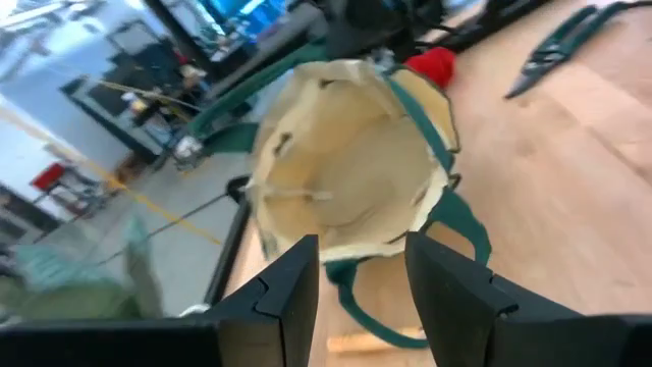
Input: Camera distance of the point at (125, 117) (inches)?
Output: About 172.4 in from the camera.
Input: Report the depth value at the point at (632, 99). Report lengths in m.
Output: Roughly 0.310 m.
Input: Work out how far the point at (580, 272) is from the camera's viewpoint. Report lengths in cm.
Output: 23.8 cm.
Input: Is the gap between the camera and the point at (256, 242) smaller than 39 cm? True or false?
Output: false
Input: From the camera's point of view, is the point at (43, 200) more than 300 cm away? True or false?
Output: true
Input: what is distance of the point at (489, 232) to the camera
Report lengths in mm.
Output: Estimated at 303 mm.
